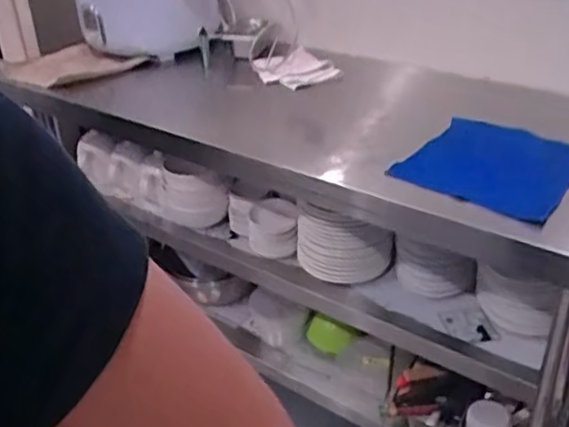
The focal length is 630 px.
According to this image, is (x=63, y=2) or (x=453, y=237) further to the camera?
(x=63, y=2)

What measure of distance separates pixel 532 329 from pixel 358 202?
44.5 cm

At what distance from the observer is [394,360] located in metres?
1.333

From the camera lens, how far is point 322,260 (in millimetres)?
1320

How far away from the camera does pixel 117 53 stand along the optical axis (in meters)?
1.692

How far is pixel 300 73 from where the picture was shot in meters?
1.540

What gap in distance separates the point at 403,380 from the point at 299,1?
3.136ft

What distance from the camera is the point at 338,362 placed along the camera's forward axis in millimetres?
1460

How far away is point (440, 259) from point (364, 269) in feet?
0.541

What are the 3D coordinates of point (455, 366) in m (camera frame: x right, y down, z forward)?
(0.322, 0.288, 1.175)

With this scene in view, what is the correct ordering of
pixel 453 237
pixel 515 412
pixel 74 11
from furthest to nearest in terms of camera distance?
pixel 74 11
pixel 515 412
pixel 453 237

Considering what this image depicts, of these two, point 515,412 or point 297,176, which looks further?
point 515,412

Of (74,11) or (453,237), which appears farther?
(74,11)

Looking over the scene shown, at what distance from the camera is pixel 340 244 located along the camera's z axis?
1.265 m

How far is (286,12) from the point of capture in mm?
1582

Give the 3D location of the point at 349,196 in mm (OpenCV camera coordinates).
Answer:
(110, -29, 1048)

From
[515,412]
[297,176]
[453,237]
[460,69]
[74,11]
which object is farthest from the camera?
[74,11]

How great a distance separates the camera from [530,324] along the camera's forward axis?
46.39 inches

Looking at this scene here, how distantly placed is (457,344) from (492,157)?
352 millimetres

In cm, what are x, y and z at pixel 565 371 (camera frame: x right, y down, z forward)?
(47.9, 26.9, 106.2)

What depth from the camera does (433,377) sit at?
4.185ft

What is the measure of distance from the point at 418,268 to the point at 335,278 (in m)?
0.172

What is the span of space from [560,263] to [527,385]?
1.095 ft
